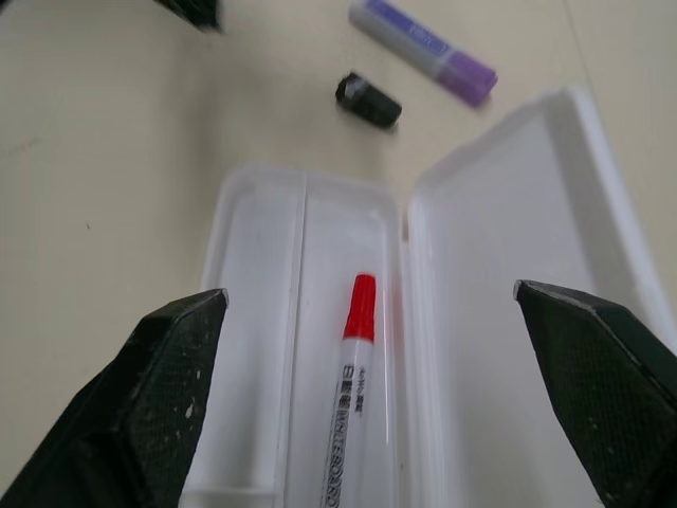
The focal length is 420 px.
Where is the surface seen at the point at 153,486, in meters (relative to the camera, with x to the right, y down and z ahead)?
(-0.027, 0.035, 0.062)

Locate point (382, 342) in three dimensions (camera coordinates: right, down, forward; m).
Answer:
(0.022, 0.039, 0.187)

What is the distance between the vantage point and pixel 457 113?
27.5 cm

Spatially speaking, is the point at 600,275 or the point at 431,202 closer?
the point at 600,275

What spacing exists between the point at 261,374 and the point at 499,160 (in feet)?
0.423

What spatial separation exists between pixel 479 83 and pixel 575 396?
24.5 cm

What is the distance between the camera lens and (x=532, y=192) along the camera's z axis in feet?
0.494

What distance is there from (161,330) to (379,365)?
0.126 meters

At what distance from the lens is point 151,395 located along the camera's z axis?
63 millimetres

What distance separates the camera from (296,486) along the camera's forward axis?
154mm

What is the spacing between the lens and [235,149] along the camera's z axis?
0.215m

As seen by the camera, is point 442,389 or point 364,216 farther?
point 364,216

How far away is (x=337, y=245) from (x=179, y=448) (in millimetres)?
140

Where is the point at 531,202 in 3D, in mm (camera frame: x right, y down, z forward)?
(72, -19, 150)

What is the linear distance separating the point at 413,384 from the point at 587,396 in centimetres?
10.7

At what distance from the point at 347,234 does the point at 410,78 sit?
13.8cm

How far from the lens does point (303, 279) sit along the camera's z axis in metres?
0.190

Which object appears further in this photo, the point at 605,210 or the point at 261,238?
the point at 261,238

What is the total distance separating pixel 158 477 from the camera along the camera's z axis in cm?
6.4

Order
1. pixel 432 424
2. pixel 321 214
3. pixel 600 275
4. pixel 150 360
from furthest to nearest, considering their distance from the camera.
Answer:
pixel 321 214 → pixel 432 424 → pixel 600 275 → pixel 150 360

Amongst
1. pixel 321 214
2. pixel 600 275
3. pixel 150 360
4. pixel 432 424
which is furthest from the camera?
pixel 321 214

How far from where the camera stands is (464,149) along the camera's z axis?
7.31 inches

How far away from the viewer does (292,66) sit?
0.832 feet
